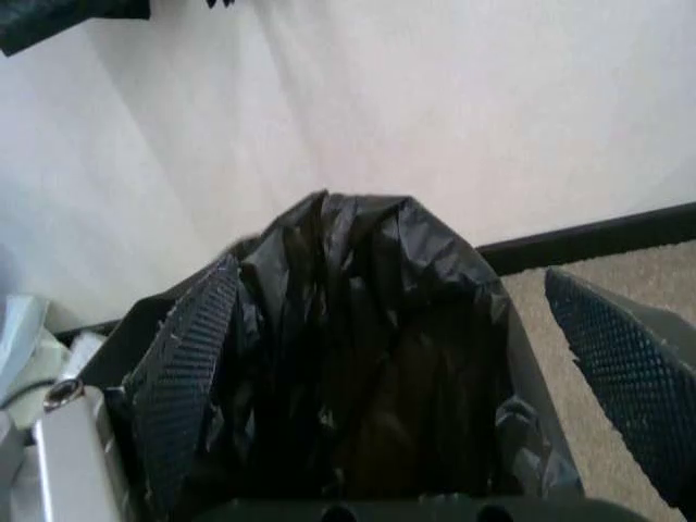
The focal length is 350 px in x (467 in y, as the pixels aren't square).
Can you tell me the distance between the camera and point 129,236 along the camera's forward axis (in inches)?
21.63

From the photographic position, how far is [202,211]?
51.9 centimetres

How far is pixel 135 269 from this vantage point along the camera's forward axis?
592mm

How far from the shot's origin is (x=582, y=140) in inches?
17.55

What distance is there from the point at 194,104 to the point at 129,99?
7.8 centimetres

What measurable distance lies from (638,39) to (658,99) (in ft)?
0.239

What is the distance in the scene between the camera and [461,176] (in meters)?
0.481

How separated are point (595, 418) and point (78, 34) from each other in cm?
69.2

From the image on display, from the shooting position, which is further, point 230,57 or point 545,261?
point 545,261

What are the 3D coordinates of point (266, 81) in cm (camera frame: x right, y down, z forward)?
(-9.0, -16.0, 41.4)

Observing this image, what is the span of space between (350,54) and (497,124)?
0.194 meters

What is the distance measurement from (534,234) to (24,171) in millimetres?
739

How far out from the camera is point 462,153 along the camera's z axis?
1.512 ft

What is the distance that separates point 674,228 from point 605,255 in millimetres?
89

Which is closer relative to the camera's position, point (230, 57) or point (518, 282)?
point (230, 57)

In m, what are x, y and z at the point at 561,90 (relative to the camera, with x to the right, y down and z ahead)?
(0.258, -0.152, 0.412)

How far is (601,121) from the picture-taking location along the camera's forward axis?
1.411 ft

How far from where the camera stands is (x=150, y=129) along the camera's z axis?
17.69 inches

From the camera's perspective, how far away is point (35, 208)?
1.714 feet

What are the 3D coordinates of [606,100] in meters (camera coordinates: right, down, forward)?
(0.314, -0.145, 0.415)
